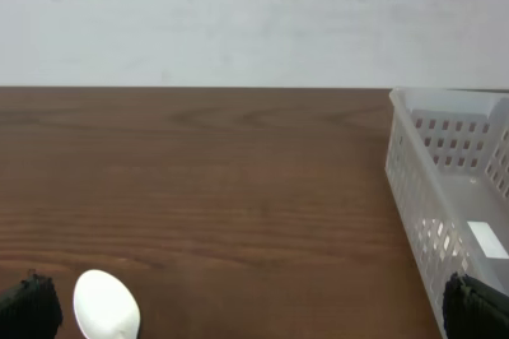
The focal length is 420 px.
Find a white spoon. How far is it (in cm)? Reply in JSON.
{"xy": [106, 309], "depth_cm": 27.5}
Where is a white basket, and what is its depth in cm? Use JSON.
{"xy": [488, 166], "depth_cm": 42.3}
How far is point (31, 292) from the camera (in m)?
0.085
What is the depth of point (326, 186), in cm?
41.5
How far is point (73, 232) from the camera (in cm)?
34.7
